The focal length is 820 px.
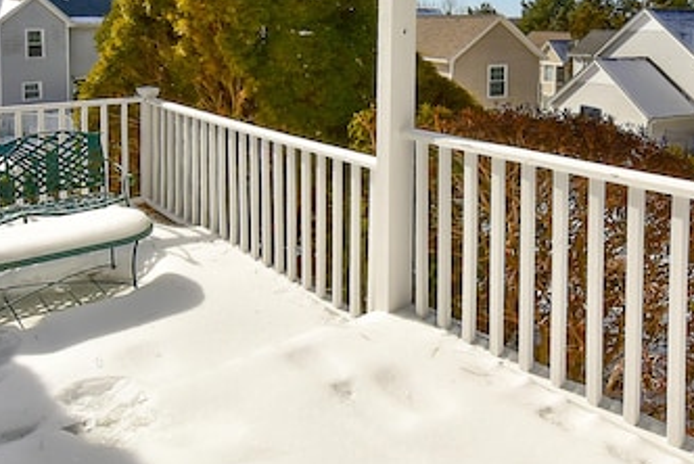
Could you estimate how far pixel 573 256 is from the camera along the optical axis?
12.7ft

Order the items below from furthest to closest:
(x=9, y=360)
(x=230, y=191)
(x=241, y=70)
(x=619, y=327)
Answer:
(x=241, y=70)
(x=230, y=191)
(x=619, y=327)
(x=9, y=360)

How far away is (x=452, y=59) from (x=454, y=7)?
5230 millimetres

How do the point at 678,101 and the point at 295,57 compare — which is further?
the point at 678,101

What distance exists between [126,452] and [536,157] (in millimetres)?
1724

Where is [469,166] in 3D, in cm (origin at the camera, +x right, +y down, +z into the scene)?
(50, -27, 334)

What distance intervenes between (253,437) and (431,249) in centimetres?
188

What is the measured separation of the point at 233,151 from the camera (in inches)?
196

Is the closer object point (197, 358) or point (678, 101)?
point (197, 358)

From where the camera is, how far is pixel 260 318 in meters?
3.93

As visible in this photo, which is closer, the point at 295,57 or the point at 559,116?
the point at 559,116

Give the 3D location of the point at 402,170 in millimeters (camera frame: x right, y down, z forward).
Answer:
(254, -282, 3732)

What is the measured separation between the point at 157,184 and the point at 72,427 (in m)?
3.42

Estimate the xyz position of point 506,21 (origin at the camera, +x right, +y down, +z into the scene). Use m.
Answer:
(4.15, -5.44, 20.98)

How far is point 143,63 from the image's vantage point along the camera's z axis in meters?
7.35

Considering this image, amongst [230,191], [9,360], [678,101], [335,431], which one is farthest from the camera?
[678,101]

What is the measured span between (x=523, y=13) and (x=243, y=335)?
22.2 metres

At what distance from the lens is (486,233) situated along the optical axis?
4198 mm

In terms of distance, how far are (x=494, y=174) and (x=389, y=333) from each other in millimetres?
807

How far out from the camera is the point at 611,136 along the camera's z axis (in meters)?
4.07

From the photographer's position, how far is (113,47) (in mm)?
7303

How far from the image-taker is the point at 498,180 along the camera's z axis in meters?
3.21

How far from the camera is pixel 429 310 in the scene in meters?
3.86
